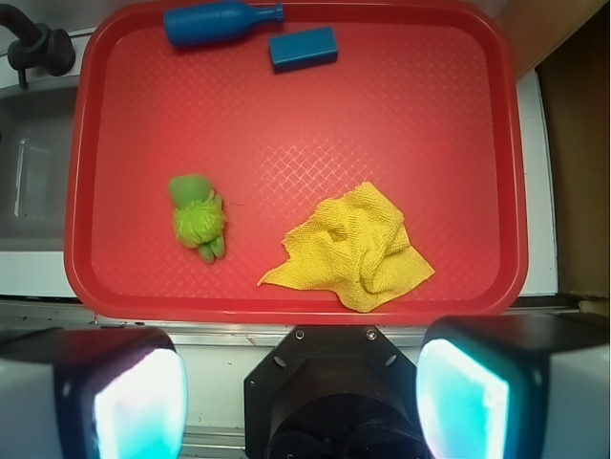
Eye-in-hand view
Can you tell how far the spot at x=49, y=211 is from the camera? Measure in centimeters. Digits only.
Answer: 31.6
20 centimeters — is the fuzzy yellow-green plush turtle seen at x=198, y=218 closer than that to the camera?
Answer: No
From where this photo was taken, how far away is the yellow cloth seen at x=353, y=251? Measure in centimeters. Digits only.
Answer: 25.4
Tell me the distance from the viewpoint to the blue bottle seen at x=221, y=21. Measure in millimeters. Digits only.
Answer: 290
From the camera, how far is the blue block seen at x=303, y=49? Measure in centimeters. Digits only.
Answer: 29.5
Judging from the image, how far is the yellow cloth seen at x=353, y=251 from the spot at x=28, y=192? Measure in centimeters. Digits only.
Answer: 34.4
